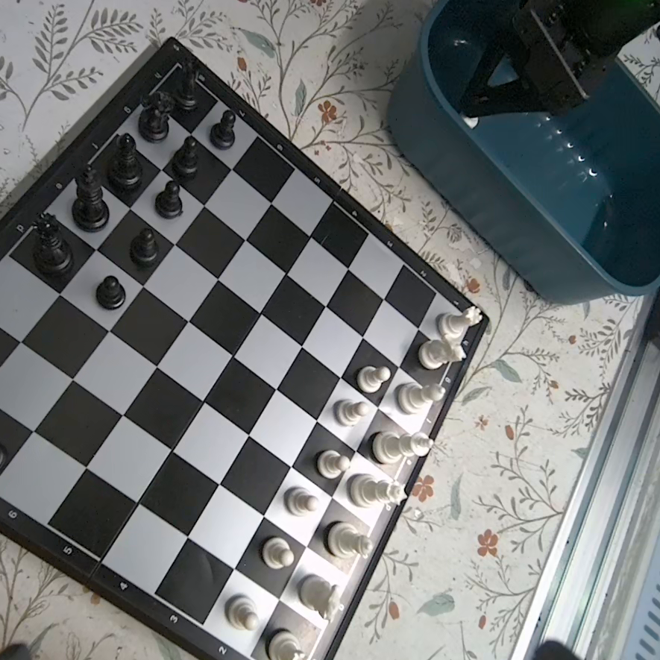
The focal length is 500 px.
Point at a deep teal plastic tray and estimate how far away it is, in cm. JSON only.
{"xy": [576, 189], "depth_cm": 44.5}
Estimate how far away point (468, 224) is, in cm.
40.2
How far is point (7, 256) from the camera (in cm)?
27.0
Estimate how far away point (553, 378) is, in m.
0.41
